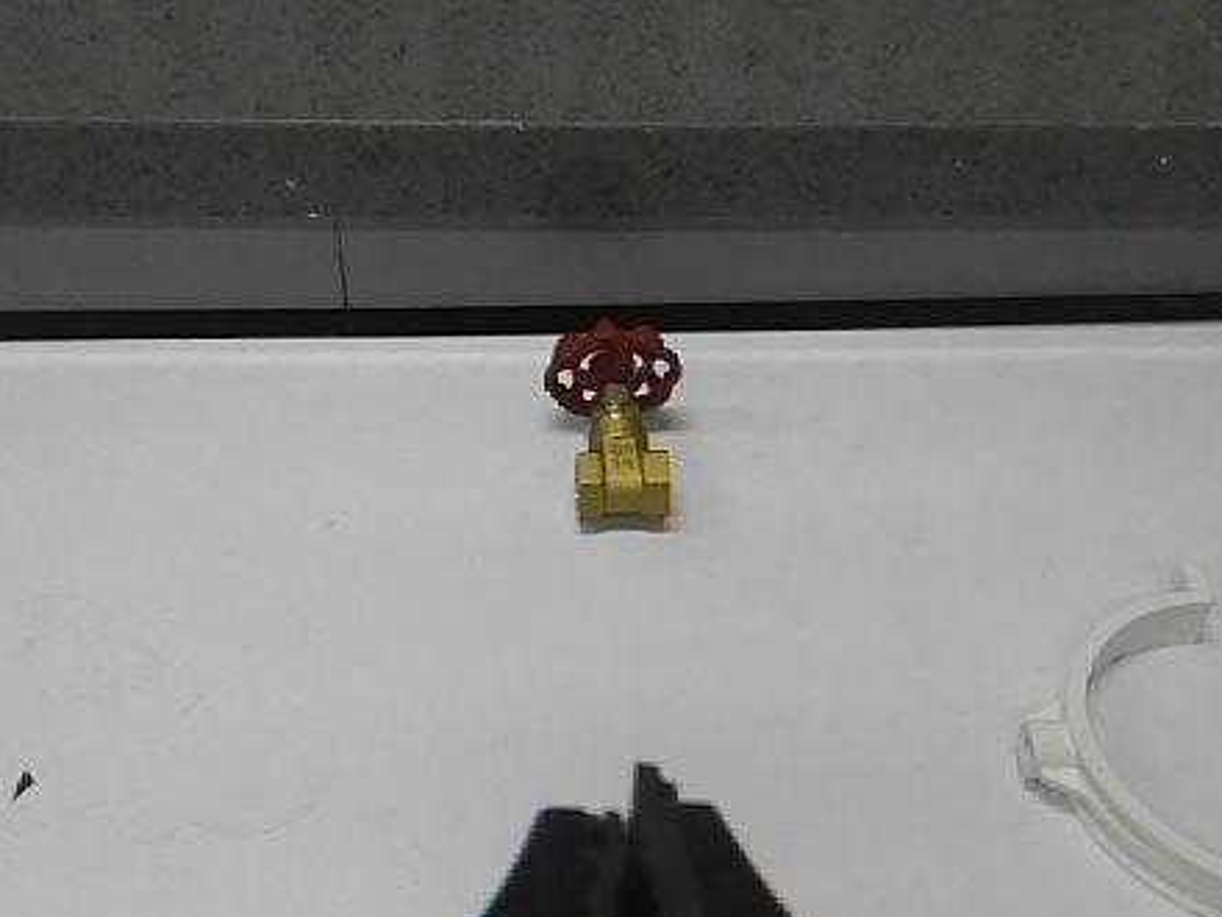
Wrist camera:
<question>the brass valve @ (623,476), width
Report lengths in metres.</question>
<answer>0.028 m</answer>
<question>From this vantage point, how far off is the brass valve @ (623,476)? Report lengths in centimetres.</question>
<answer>48.3 cm</answer>
